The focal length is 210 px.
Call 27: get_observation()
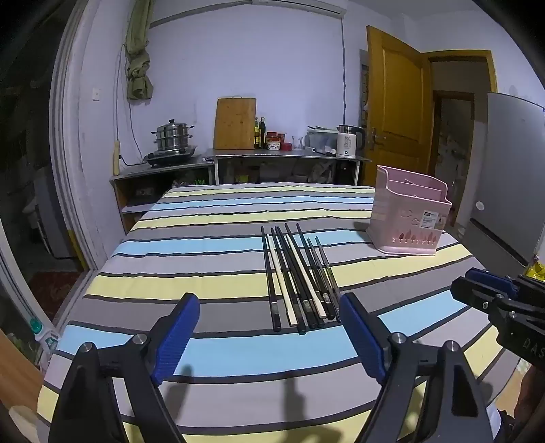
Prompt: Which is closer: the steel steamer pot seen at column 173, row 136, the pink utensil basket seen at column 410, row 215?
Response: The pink utensil basket

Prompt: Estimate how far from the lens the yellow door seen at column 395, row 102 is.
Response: 1234 mm

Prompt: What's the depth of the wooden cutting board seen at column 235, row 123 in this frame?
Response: 1460 mm

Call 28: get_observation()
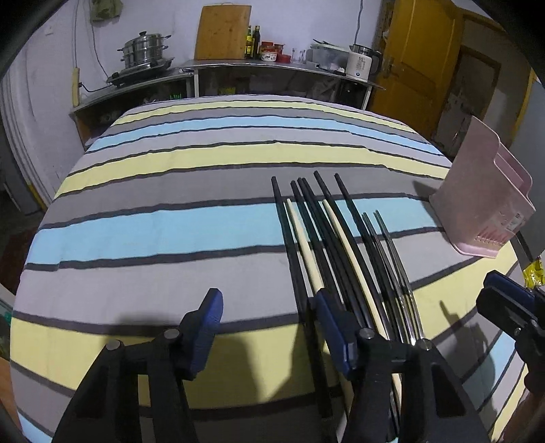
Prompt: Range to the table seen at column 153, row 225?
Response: 150 mm

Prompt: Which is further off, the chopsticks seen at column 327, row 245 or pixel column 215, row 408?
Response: The chopsticks seen at column 327, row 245

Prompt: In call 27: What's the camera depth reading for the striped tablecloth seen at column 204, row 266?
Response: 296 mm

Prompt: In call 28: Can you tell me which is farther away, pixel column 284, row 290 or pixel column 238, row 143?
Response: Pixel column 238, row 143

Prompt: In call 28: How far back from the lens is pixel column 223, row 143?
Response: 232 mm

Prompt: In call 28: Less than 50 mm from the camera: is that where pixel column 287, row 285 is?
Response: No

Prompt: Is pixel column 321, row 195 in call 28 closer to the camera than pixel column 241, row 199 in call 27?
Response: Yes

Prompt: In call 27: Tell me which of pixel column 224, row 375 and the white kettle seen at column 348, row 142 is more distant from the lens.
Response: The white kettle seen at column 348, row 142

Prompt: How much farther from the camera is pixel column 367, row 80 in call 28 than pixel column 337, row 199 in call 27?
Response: 319 mm

